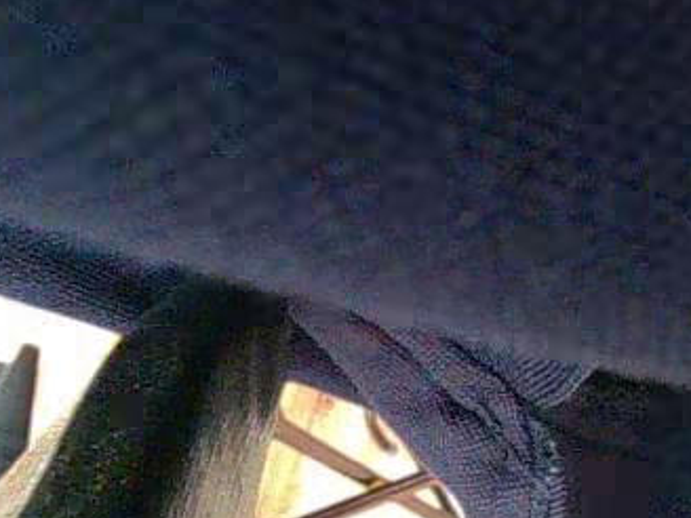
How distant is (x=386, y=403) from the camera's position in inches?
4.84

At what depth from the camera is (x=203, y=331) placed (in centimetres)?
8.0

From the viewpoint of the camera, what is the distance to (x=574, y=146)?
0.181 ft

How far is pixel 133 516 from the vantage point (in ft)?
0.206

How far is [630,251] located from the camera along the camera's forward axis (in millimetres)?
55

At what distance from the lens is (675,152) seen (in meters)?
0.054

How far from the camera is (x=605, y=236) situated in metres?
0.055

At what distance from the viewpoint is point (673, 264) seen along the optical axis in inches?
2.16
